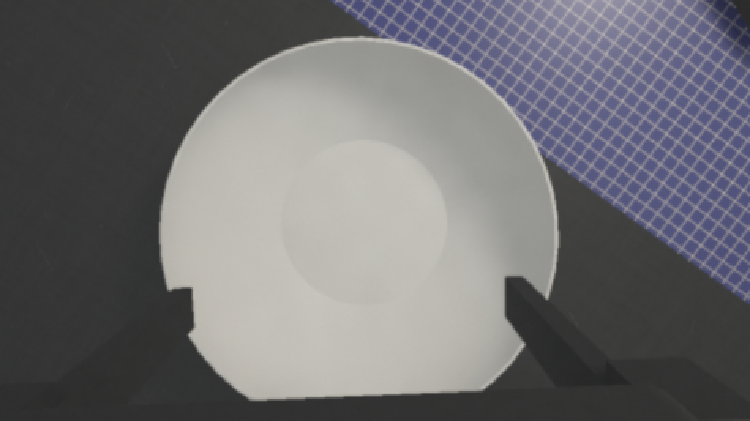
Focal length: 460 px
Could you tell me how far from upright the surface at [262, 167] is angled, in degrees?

59 degrees

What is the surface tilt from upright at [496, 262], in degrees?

52 degrees

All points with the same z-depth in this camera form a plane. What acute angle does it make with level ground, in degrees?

8 degrees

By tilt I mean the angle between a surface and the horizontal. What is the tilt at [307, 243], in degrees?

0 degrees

